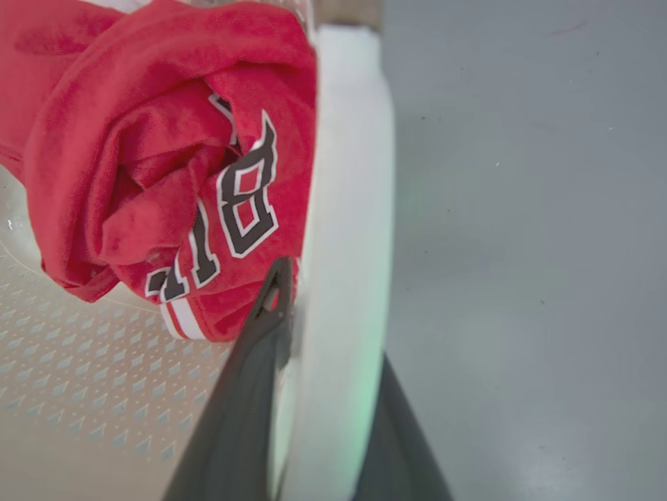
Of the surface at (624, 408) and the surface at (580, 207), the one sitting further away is the surface at (624, 408).
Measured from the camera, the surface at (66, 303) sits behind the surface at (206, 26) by 11.0 cm.
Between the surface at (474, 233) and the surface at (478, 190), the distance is 2.6 cm.
